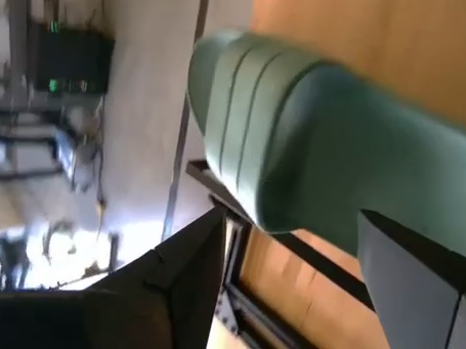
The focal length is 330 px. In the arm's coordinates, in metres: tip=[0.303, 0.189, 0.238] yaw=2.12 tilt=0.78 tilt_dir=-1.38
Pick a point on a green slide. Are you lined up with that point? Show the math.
Green slide: at (347, 156)
Going straight down, the gripper lands at: (400, 191)
Error right in the image ≈ -0.028 m
Error up in the image ≈ 0.018 m
Image right, in the arm's axes = (cos(yaw), sin(yaw)) = (cos(2.12), sin(2.12)) = (-0.522, 0.853)
Image up, in the arm's axes = (-sin(yaw), cos(yaw)) = (-0.853, -0.522)
Move = error right × image right + error up × image up = -0.028 × (-0.522, 0.853) + 0.018 × (-0.853, -0.522) = (-0.001, -0.033) m
New position = tip + move = (0.303, 0.189) + (-0.001, -0.033) = (0.302, 0.156) m
Distance to move = √((-0.001)² + (-0.033)²) = 0.033 m
Lined up (within 0.02 m)? 0.033 ≥ 0.02, so no
